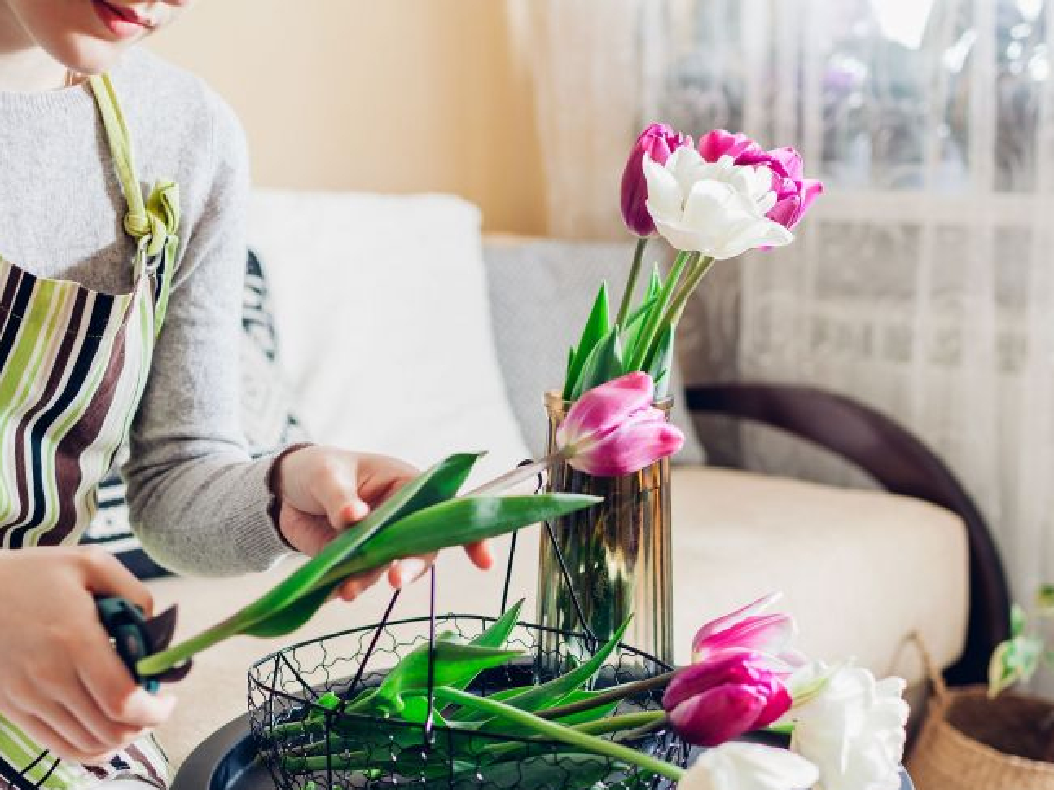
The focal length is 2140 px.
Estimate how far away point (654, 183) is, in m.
1.36
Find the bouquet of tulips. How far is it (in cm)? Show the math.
Position in the image: (698, 230)
Edges: (570, 399), (753, 142)
Apparent size = √((753 - 570)² + (399 - 142)²) = 315 px
Real size ≈ 20.6 cm
Depth = focal length · real size / apparent size = 2140 · 20.6 / 315 = 139.9 cm
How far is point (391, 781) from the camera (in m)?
1.30
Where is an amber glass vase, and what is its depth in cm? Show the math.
Position in the image: (610, 556)
Edges: (567, 403), (613, 634)
Apparent size = √((613 - 567)² + (634 - 403)²) = 236 px
Real size ≈ 15.8 cm
Depth = focal length · real size / apparent size = 2140 · 15.8 / 236 = 143.3 cm
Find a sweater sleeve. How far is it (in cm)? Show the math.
Position in the image: (202, 393)
Edges: (196, 572), (215, 96)
Apparent size = √((215 - 196)² + (572 - 96)²) = 476 px
Real size ≈ 35.7 cm
Depth = focal length · real size / apparent size = 2140 · 35.7 / 476 = 160.5 cm
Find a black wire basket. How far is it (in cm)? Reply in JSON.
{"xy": [448, 764], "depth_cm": 125.8}
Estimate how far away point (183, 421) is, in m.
1.61
